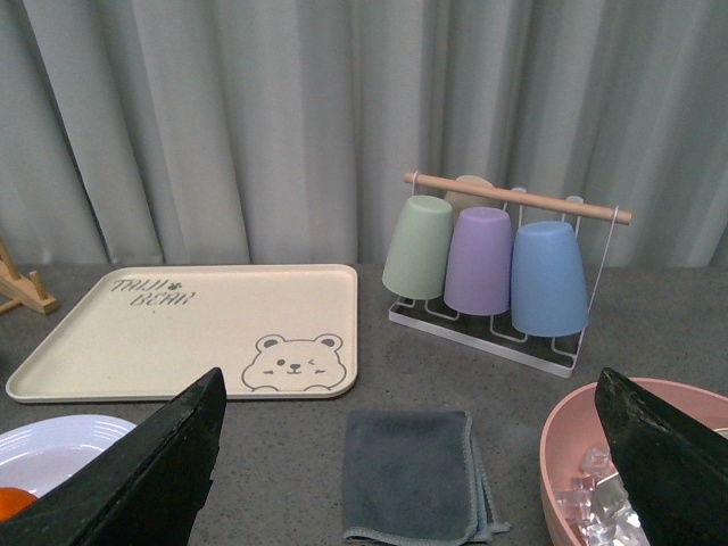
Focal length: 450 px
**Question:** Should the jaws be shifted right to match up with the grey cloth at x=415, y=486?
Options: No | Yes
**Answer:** Yes

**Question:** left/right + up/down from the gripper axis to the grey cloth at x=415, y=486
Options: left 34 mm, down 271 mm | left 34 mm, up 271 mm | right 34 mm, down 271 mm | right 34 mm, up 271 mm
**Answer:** right 34 mm, down 271 mm

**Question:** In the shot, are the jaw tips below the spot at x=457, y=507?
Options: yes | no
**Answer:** no

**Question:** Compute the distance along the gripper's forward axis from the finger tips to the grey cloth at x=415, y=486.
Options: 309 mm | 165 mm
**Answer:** 165 mm

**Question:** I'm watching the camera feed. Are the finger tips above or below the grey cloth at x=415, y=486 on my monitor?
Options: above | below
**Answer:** above

